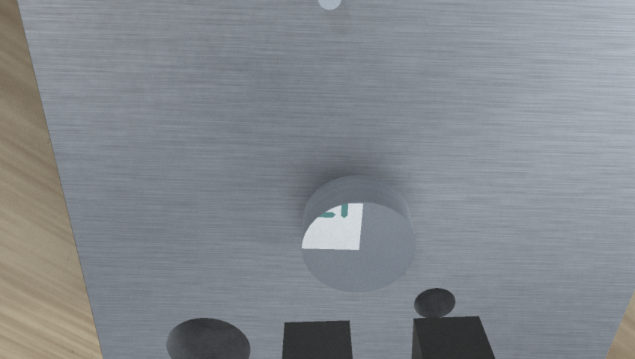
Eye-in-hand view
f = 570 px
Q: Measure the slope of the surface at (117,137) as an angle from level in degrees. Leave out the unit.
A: 0
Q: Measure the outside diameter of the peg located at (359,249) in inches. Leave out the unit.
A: 1
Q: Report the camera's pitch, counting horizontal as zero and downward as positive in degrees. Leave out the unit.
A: 58
